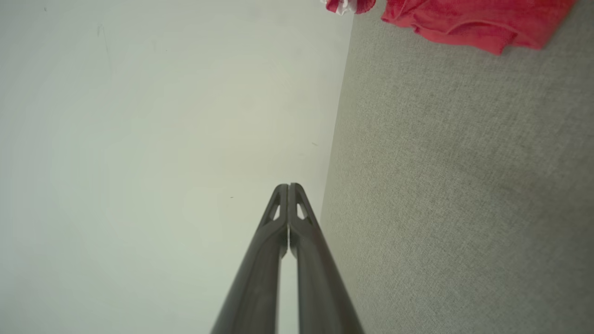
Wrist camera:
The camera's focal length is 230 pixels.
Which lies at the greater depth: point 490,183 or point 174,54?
Point 174,54
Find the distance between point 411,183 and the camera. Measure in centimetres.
About 20.7 cm
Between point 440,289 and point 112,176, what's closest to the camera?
Point 440,289
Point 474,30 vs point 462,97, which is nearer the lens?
Point 474,30
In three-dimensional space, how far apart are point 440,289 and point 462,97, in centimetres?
About 14.3 cm
